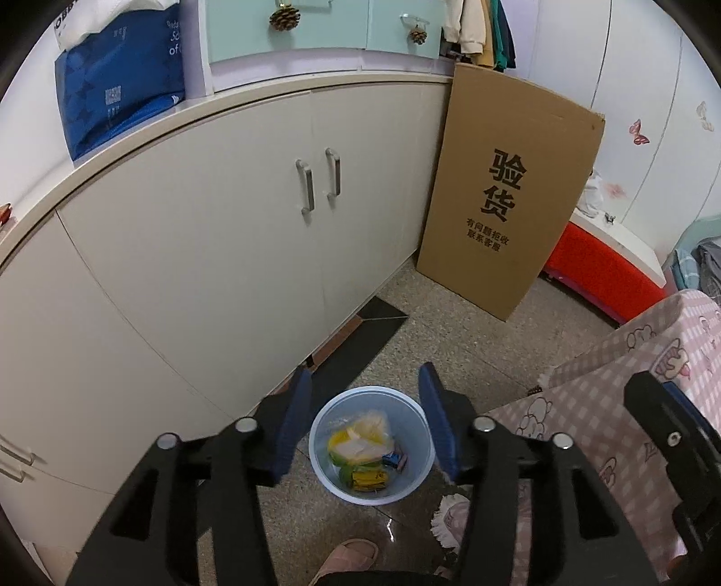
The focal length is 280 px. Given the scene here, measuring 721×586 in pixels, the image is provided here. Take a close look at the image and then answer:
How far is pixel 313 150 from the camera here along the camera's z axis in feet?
1.35

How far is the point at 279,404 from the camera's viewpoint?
87mm

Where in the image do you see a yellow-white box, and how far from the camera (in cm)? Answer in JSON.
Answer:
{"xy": [358, 443], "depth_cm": 63.0}

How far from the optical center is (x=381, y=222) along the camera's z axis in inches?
29.21

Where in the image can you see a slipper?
(347, 560)

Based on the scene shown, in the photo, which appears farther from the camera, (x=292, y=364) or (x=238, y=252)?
(x=292, y=364)

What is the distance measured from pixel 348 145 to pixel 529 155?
49.9 centimetres

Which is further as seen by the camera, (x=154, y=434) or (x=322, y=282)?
(x=322, y=282)

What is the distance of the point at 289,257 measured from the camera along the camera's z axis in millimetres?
508

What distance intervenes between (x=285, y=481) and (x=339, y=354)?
43.9 centimetres

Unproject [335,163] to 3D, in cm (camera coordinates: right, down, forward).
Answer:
(-4.9, -24.0, 44.2)

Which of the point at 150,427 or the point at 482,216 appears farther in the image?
the point at 482,216

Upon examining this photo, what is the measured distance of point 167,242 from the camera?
11.18 inches

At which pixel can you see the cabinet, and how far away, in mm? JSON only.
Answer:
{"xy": [203, 252], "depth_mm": 341}

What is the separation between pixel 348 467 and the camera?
613 millimetres

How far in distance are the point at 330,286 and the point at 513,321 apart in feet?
2.48

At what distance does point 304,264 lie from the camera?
0.56 metres

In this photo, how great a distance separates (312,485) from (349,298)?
552 mm

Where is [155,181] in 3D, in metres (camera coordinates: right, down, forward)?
(-0.236, -0.135, 0.228)

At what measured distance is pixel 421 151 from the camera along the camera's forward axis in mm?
698
